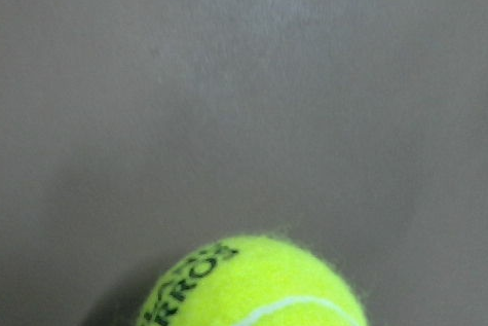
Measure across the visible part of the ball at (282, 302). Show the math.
True size ≈ 6.4 cm
Endpoints: (145, 302), (358, 302)
Size in pixels = 358 − 145 = 213 px
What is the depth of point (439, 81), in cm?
20.8
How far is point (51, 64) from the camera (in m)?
0.18
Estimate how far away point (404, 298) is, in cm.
20.0
